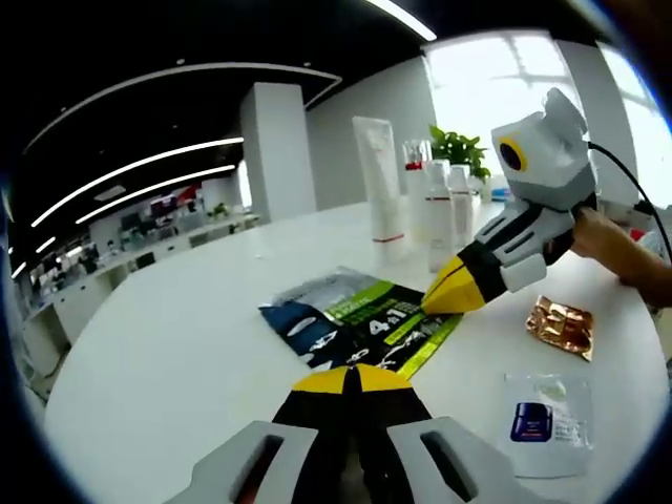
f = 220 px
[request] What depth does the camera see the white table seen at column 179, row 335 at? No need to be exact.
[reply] ~0.17 m
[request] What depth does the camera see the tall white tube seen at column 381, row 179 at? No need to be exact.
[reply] ~0.25 m
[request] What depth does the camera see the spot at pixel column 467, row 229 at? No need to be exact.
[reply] ~0.30 m
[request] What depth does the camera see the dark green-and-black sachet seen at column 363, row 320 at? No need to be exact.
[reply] ~0.17 m
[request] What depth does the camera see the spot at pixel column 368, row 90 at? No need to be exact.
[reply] ~2.39 m
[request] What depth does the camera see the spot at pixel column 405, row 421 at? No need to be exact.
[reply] ~0.06 m
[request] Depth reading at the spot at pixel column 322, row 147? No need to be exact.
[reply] ~3.35 m
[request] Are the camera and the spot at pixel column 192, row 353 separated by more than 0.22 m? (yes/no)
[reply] no
